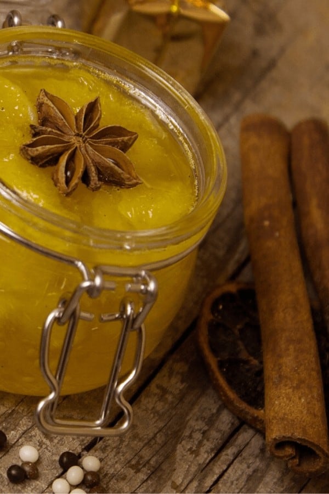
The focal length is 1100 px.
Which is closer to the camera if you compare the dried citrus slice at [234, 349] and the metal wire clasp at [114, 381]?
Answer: The metal wire clasp.
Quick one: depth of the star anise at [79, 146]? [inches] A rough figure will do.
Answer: 11 inches.
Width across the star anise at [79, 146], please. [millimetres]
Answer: 29 millimetres.
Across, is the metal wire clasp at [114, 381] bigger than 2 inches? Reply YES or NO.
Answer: NO.
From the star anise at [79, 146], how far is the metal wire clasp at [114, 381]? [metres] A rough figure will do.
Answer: 0.06 metres.
